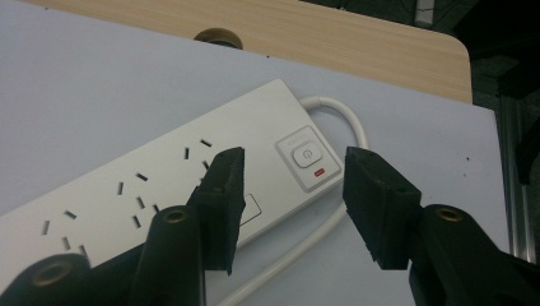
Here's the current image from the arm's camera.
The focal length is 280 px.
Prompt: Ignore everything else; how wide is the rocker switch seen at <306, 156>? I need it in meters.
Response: 0.018 m.

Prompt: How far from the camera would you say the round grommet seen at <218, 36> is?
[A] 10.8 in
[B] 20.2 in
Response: A

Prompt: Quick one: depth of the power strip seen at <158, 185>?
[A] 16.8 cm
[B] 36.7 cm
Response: A

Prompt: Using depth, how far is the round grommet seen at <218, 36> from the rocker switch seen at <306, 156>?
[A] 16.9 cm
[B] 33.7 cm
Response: A

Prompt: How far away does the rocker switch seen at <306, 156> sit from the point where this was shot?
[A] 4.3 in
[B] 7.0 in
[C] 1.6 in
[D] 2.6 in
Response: B

